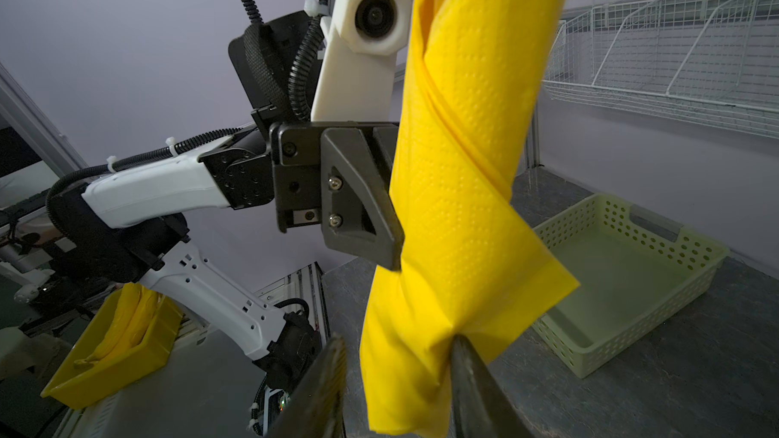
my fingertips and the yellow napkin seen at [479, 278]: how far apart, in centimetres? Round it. That's about 4cm.
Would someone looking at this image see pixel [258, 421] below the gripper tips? Yes.
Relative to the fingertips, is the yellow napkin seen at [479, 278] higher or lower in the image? The yellow napkin seen at [479, 278] is higher in the image.
